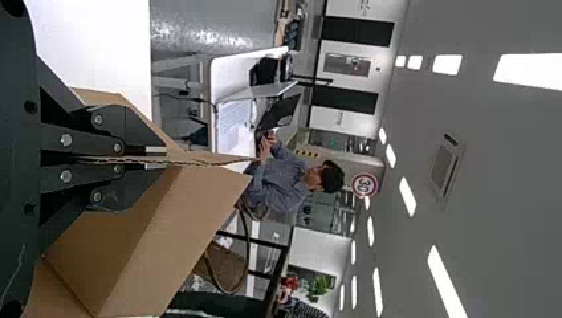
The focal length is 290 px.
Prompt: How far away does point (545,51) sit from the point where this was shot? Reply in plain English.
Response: The range from the camera to point (545,51) is 2.44 metres.

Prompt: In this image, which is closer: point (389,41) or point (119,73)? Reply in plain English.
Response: Comparing how far point (389,41) and point (119,73) are from the camera, the nearer is point (119,73).

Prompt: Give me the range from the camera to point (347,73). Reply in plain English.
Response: Point (347,73) is at a depth of 9.30 metres.

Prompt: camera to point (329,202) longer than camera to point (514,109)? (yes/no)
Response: yes

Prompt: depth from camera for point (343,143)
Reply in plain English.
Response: Seen from the camera, point (343,143) lies at a depth of 9.80 metres.

